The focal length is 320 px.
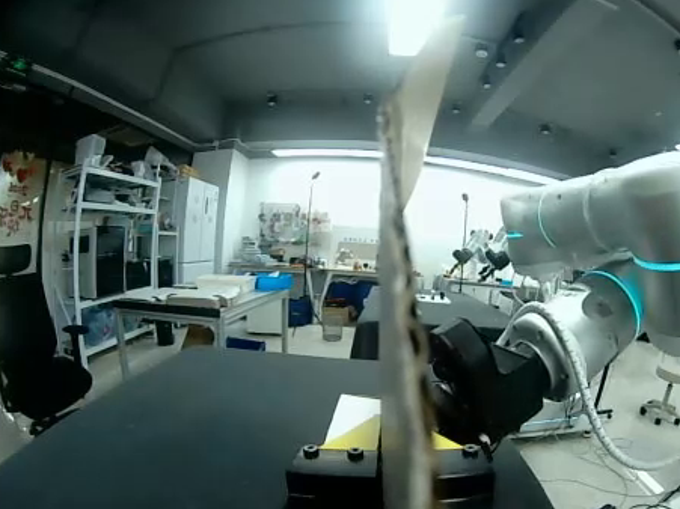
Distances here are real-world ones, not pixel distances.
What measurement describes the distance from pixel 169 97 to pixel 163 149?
114.0cm

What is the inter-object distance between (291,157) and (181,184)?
78.96 inches

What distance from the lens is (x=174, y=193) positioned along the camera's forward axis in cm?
345.0

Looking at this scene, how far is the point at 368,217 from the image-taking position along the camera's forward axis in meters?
4.800

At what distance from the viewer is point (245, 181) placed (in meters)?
4.922

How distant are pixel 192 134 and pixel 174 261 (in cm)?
190.2

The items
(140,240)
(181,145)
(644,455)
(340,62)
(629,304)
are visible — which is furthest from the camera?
(181,145)

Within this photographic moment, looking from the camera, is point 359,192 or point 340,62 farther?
point 359,192

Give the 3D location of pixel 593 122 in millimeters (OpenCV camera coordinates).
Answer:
(3490, -2157, 3250)

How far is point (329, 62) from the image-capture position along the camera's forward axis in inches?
135.45

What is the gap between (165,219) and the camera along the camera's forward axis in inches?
131.08

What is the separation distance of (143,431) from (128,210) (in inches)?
117.61

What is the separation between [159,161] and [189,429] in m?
3.507

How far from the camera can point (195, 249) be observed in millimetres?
3747

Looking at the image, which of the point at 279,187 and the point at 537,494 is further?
the point at 279,187

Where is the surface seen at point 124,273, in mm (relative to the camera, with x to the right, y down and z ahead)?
(-2131, 78, 2600)

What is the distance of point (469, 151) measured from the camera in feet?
13.917

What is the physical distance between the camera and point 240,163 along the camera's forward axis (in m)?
4.695

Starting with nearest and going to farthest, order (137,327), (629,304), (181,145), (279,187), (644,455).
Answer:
(629,304)
(644,455)
(137,327)
(181,145)
(279,187)

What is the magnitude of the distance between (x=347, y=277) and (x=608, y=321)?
4.198 m

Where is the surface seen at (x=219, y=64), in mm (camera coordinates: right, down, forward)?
(-1626, -2499, 3356)

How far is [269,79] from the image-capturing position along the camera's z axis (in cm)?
384.4

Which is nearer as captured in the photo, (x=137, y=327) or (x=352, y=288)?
(x=137, y=327)
